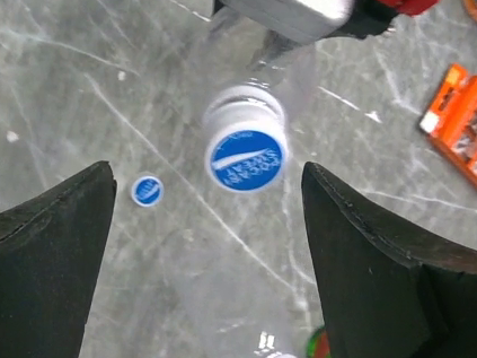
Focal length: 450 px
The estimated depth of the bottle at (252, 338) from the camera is 31 cm.
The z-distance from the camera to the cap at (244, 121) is 15 cm.
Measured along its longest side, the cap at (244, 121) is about 4 cm.
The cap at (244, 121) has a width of 3 cm.
